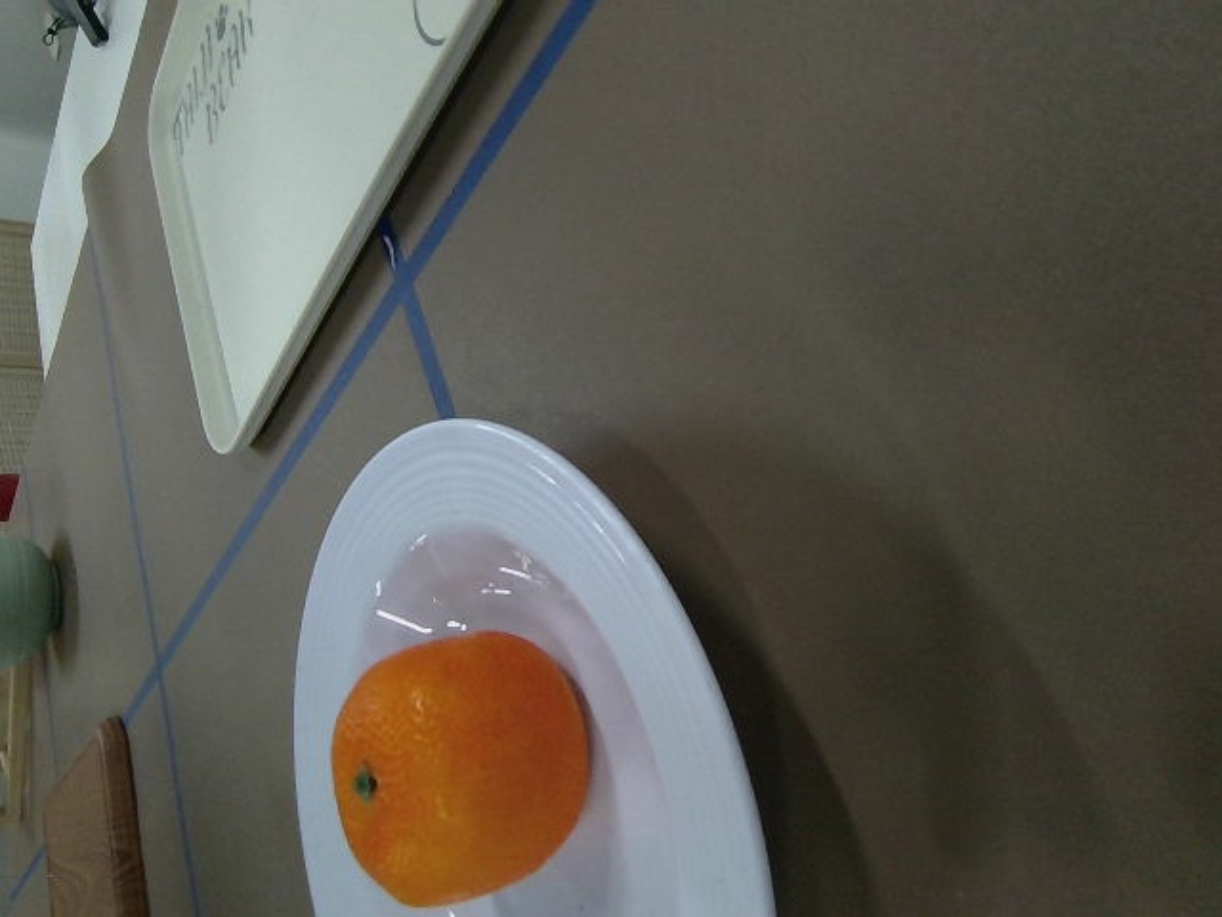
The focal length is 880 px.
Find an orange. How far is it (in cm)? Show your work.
Position in the image: (461, 746)
Edge pixels: (337, 798), (587, 735)
Size in pixels = √((587 - 337)² + (798 - 735)²) = 258 px
Actual size ≈ 6.8 cm
Depth = focal length × actual size / size in pixels = 880 × 6.8 / 258 = 23.2 cm
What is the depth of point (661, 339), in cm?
23.4
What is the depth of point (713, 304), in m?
0.220
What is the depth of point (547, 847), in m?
0.229
